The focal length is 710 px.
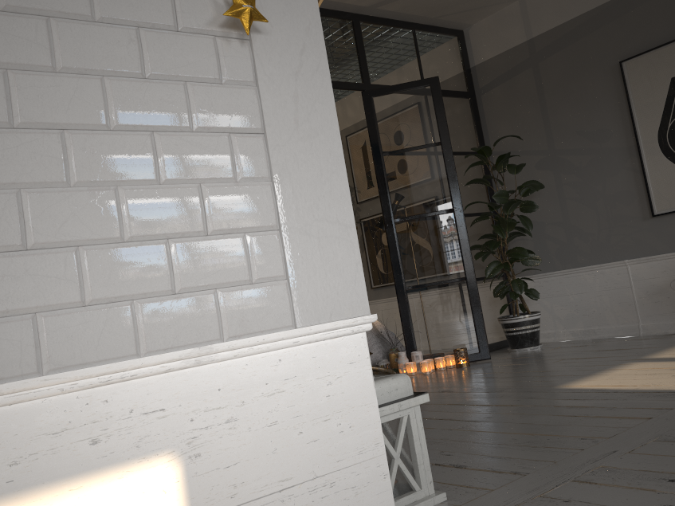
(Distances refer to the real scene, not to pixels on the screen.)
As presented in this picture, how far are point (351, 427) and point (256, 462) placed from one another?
278 millimetres

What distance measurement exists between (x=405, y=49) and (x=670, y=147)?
2.34 m

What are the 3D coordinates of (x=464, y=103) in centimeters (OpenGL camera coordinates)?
(118, 140, -651)

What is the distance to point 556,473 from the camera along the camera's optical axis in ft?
7.33

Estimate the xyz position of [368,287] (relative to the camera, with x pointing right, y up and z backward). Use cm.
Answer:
(36, -39, -812)

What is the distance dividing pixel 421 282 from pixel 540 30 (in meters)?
2.43

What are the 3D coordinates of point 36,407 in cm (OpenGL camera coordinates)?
(-56, -29, -134)

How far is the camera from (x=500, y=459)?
2525 millimetres

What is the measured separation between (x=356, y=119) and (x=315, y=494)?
21.9 feet

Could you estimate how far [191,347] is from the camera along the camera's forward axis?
1518 millimetres

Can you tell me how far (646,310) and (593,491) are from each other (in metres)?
3.86

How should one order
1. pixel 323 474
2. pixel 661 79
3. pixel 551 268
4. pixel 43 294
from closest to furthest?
pixel 43 294
pixel 323 474
pixel 661 79
pixel 551 268

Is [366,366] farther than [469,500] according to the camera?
No

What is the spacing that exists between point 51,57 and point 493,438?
87.0 inches

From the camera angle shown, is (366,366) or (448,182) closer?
(366,366)

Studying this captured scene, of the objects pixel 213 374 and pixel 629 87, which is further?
pixel 629 87

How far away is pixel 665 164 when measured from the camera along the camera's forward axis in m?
5.22

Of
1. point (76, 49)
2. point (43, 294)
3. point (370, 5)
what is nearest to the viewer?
point (43, 294)

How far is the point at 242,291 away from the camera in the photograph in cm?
161

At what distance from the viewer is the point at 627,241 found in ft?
18.2

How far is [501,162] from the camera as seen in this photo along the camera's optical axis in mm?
5819

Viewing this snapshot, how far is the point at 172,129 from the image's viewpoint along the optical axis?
157 cm

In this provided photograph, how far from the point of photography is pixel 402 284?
5651 mm
